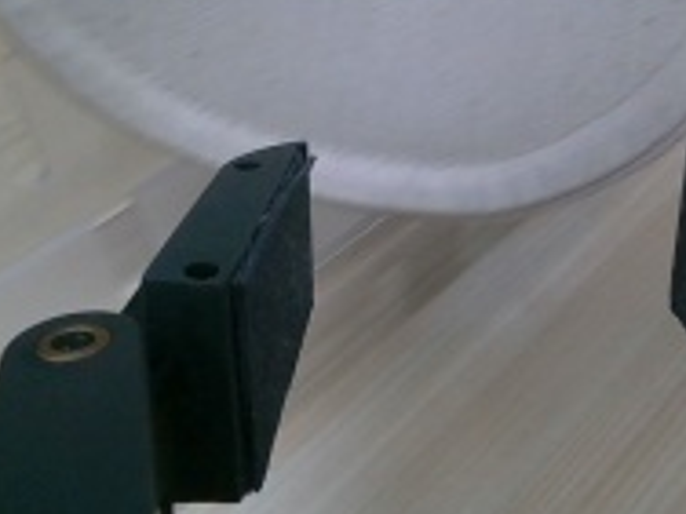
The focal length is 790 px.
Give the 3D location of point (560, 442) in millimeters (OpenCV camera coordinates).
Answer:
(56, 48, 201)

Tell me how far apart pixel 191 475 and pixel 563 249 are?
7.16 inches

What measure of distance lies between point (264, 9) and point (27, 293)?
12.4 centimetres

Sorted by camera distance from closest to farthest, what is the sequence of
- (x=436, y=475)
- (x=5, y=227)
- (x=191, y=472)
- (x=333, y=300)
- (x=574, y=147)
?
(x=191, y=472) → (x=574, y=147) → (x=436, y=475) → (x=333, y=300) → (x=5, y=227)

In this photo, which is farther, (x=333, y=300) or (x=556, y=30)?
(x=333, y=300)

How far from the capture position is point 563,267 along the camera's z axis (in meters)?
0.232

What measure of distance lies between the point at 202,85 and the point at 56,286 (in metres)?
0.107

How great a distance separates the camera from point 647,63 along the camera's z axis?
15.6 centimetres

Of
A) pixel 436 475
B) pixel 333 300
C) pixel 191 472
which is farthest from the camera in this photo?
pixel 333 300

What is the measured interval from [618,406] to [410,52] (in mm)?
109

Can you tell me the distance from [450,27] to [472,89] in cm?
1.6

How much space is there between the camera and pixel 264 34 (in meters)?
0.170

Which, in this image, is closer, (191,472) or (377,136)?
(191,472)

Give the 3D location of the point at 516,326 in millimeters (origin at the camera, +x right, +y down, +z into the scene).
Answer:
(50, 20, 223)

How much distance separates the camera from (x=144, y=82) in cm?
16.8

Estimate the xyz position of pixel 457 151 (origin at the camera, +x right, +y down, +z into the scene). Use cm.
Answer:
(2.3, -2.1, 15.7)

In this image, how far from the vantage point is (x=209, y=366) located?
0.071 metres

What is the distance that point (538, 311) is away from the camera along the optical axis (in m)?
0.224

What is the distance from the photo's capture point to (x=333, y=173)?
157 millimetres

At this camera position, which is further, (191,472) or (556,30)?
(556,30)

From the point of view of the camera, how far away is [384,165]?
158 millimetres

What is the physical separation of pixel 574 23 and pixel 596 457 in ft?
0.355

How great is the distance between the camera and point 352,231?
24.9 centimetres
